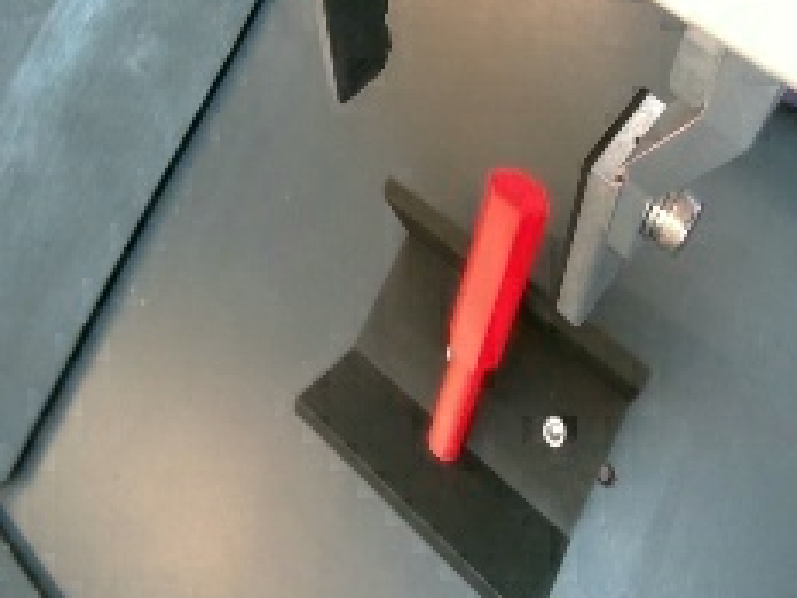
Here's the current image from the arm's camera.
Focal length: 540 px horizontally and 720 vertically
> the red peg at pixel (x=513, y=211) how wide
21 mm
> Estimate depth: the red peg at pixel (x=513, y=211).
174 mm
